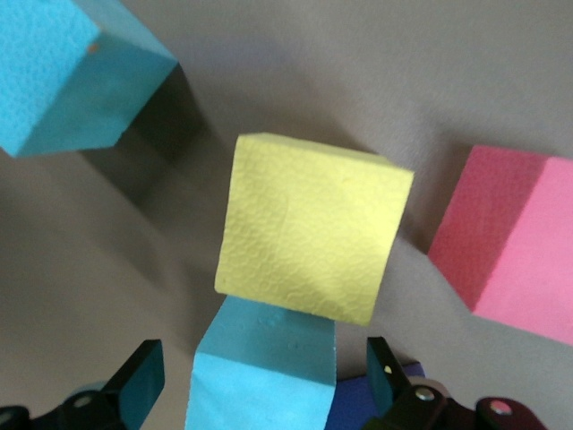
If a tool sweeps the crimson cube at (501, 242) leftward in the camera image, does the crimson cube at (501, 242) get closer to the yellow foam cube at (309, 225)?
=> yes
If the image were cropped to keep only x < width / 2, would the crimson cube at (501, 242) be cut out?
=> yes
